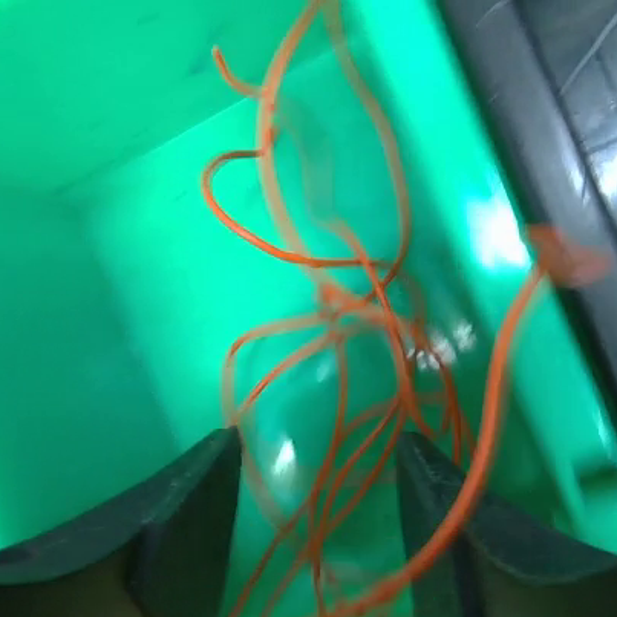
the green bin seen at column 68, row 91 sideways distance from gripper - left by 0.06 m
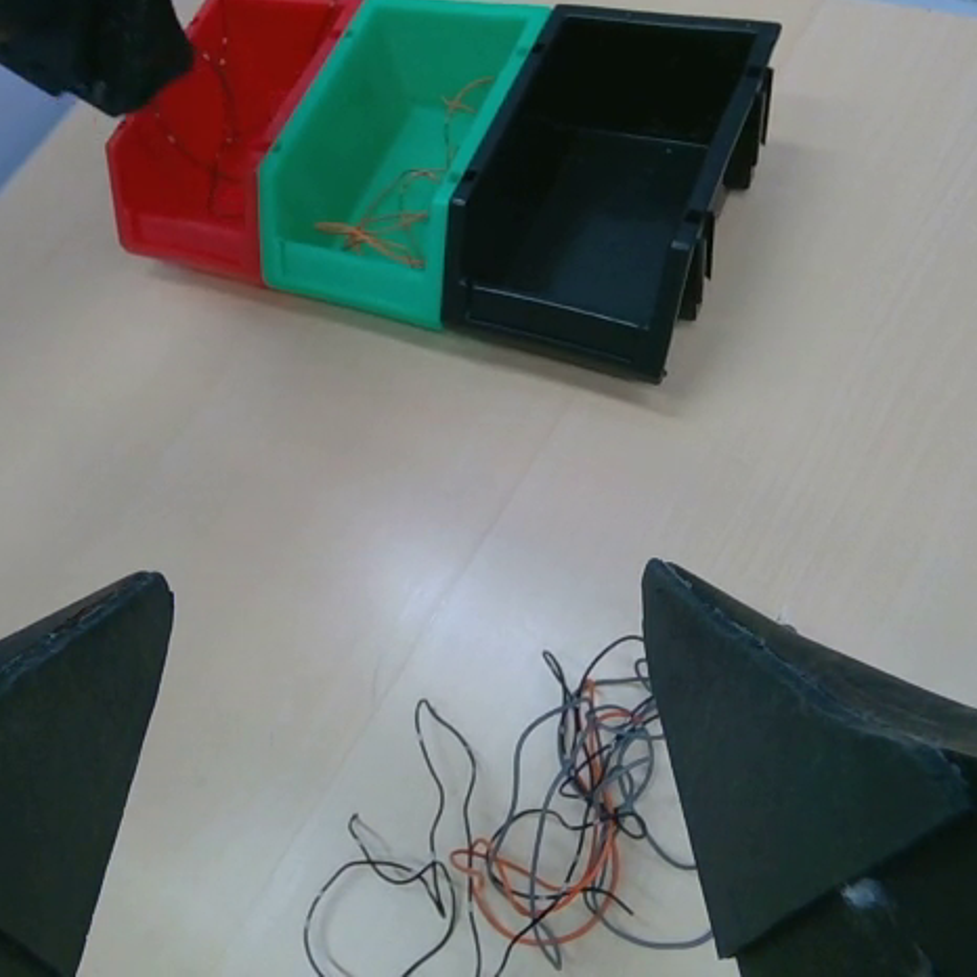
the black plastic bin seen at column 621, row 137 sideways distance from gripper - right by 0.12 m
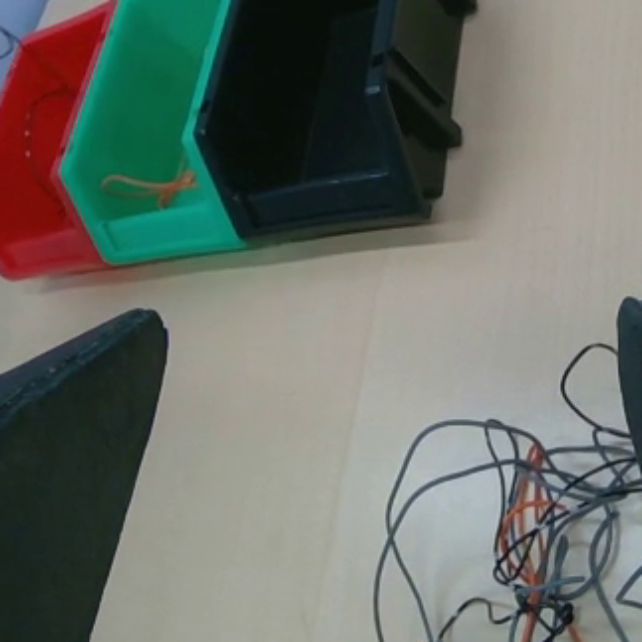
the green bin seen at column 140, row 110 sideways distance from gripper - left by 0.18 m
